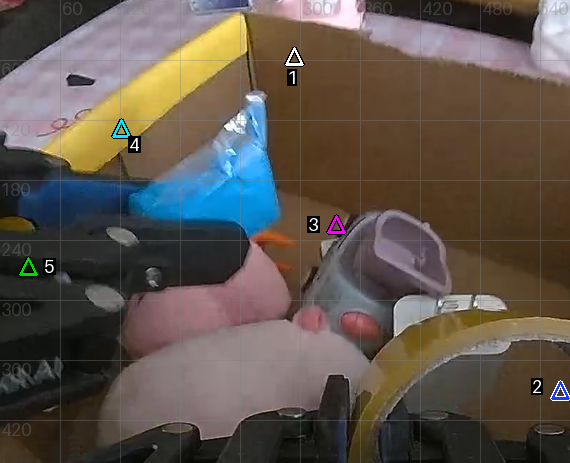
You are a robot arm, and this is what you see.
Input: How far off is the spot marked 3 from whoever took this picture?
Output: 304 mm.
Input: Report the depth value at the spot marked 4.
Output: Maybe 211 mm.
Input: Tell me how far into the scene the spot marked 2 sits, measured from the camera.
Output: Roughly 210 mm from the viewpoint.
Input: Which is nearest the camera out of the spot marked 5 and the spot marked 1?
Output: That's the spot marked 5.
